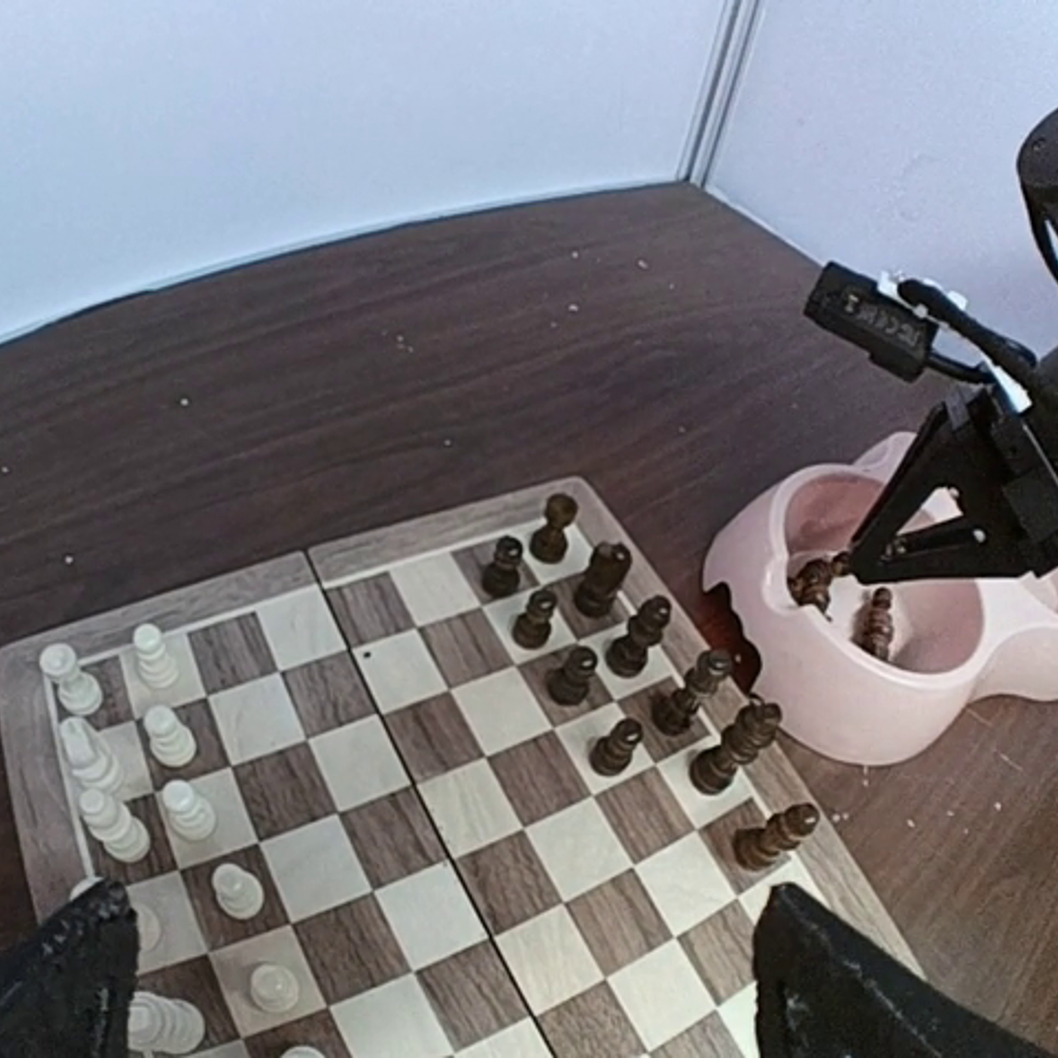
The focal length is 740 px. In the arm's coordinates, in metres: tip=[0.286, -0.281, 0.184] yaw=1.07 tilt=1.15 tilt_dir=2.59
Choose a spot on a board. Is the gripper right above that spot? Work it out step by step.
Board: pixel (477, 898)
Where the gripper would land: (400, 1019)
Offset right in the picture ≈ 0.025 m
Offset up in the picture ≈ 0.042 m
Picture right, in the arm's axes = (cos(yaw), sin(yaw)) = (cos(1.07), sin(1.07)) = (0.480, 0.877)
Picture up, in the arm's axes = (-sin(yaw), cos(yaw)) = (-0.877, 0.480)
Move = offset right × picture right + offset up × picture up = 0.025 × (0.480, 0.877) + 0.042 × (-0.877, 0.480) = (-0.025, 0.042) m
New position = tip + move = (0.286, -0.281) + (-0.025, 0.042) = (0.261, -0.239) m
Distance to move = √((-0.025)² + 0.042²) = 0.049 m
Lined up (within 0.02 m)? 0.049 ≥ 0.02, so no
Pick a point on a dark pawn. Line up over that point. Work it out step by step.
Dark pawn: pixel (549, 538)
Where the gripper would land: (400, 1019)
Offset right in the picture ≈ 0.057 m
Offset up in the picture ≈ 0.193 m
Picture right, in the arm's axes = (cos(yaw), sin(yaw)) = (cos(1.07), sin(1.07)) = (0.480, 0.877)
Picture up, in the arm's axes = (-sin(yaw), cos(yaw)) = (-0.877, 0.480)
Move = offset right × picture right + offset up × picture up = 0.057 × (0.480, 0.877) + 0.193 × (-0.877, 0.480) = (-0.142, 0.143) m
New position = tip + move = (0.286, -0.281) + (-0.142, 0.143) = (0.144, -0.138) m
Distance to move = √((-0.142)² + 0.143²) = 0.202 m
Lined up already (within 0.02 m)? 0.202 ≥ 0.02, so no
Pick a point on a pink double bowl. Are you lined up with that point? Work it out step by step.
Pink double bowl: pixel (1026, 638)
Where the gripper would land: (400, 1019)
Offset right in the picture ≈ 0.316 m
Offset up in the picture ≈ 0.144 m
Picture right, in the arm's axes = (cos(yaw), sin(yaw)) = (cos(1.07), sin(1.07)) = (0.480, 0.877)
Picture up, in the arm's axes = (-sin(yaw), cos(yaw)) = (-0.877, 0.480)
Move = offset right × picture right + offset up × picture up = 0.316 × (0.480, 0.877) + 0.144 × (-0.877, 0.480) = (0.025, 0.346) m
New position = tip + move = (0.286, -0.281) + (0.025, 0.346) = (0.311, 0.065) m
Distance to move = √(0.025² + 0.346²) = 0.347 m
Lined up (within 0.02 m)? 0.347 ≥ 0.02, so no
